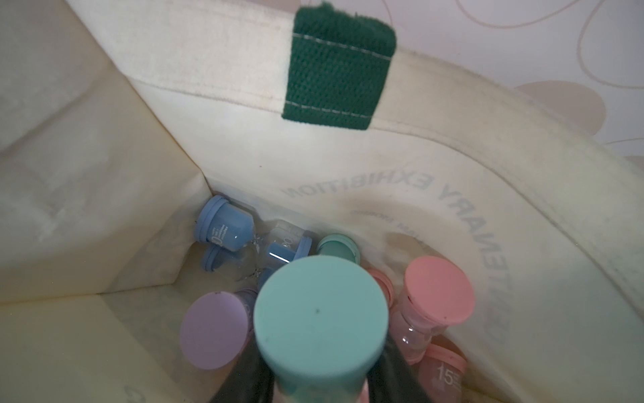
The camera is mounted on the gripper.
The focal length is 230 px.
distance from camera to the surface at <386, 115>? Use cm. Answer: The surface at <386, 115> sits about 8.6 centimeters away.
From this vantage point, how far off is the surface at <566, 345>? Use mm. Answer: That's 113 millimeters.
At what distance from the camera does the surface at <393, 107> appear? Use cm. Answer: Estimated at 8.4 centimeters.
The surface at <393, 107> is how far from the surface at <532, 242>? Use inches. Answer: Straight line: 3.4 inches.
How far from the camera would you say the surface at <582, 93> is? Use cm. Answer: 20.4 centimeters or so.
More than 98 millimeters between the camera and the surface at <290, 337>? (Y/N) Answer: N
